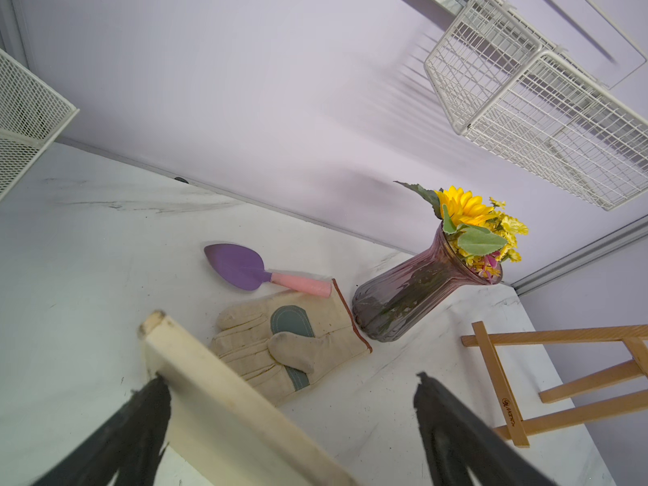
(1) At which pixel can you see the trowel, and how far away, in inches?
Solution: (247, 269), 17 inches
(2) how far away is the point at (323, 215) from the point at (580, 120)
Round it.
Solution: 18 inches
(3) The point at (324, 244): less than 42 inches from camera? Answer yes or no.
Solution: Yes
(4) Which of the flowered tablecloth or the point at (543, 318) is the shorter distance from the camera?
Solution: I don't see the flowered tablecloth anywhere in the frame.
